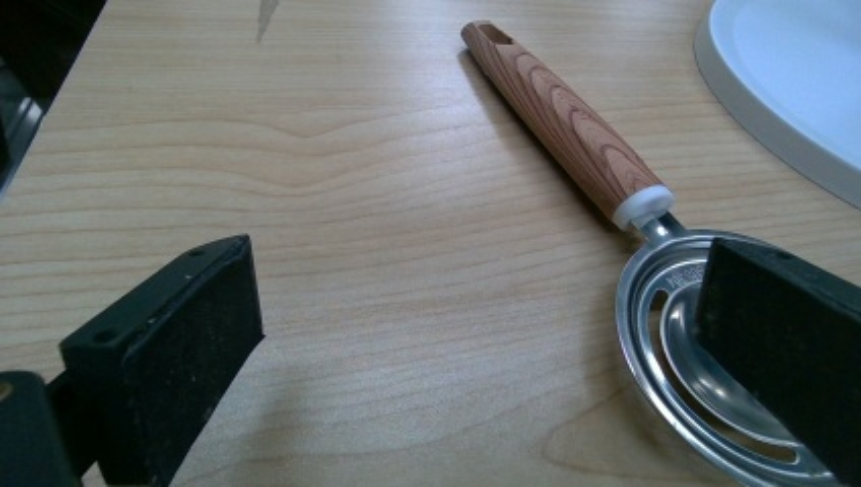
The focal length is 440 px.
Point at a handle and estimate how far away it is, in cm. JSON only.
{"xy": [622, 187], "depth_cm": 13.2}
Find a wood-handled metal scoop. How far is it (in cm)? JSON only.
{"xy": [715, 414], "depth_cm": 10.3}
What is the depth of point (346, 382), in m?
0.11
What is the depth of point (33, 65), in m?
1.06
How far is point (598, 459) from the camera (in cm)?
10.3
